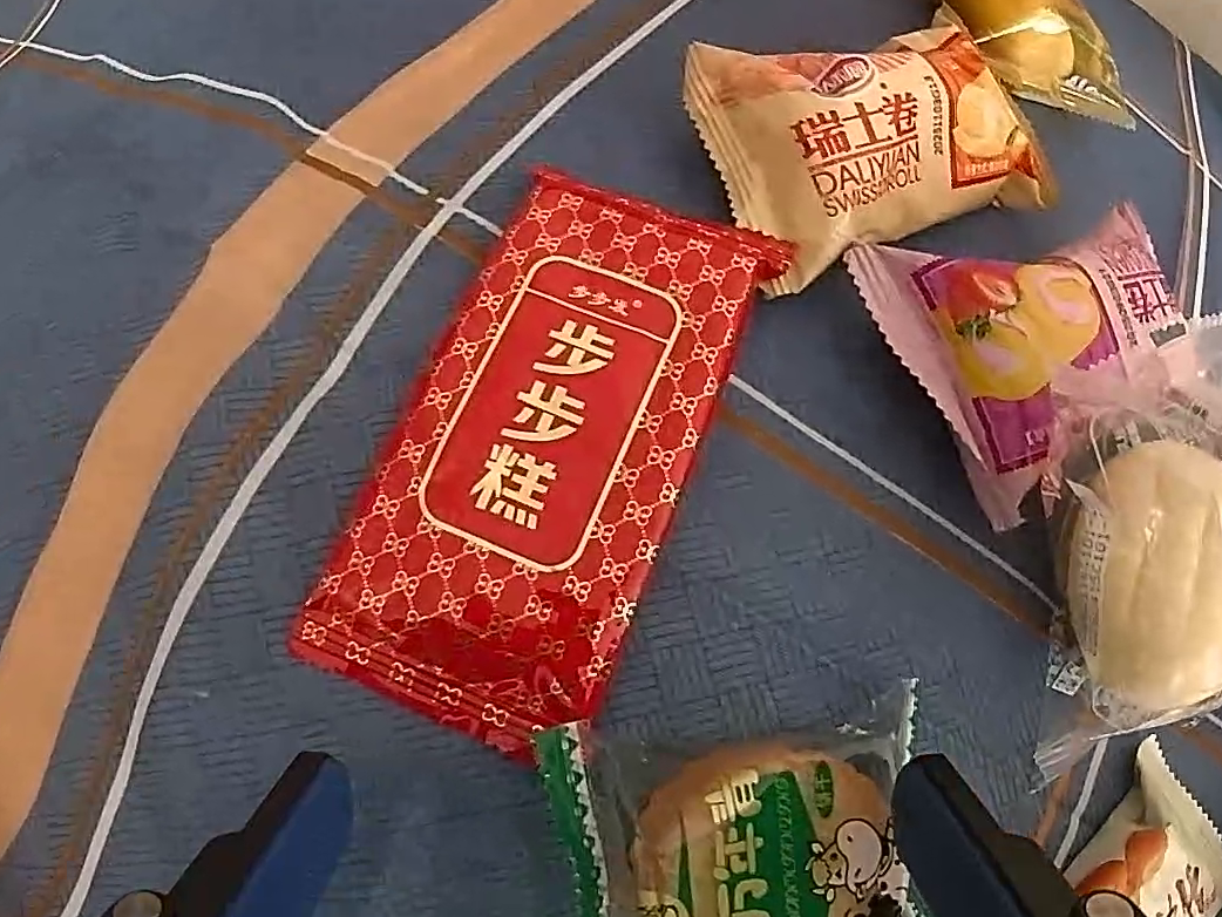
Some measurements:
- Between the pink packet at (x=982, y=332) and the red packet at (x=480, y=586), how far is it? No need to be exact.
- 111mm
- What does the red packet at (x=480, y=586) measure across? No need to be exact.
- 53mm
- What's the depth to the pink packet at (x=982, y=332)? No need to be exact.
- 128mm
